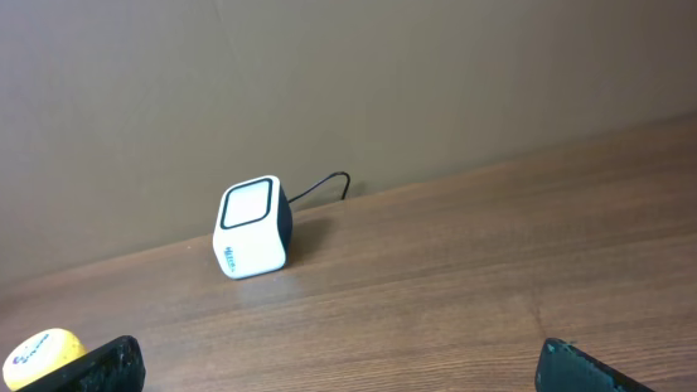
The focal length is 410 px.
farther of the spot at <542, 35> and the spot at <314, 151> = the spot at <314, 151>
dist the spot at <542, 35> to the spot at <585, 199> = 0.232 metres
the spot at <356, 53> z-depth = 0.568 metres
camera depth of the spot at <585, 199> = 0.450 metres
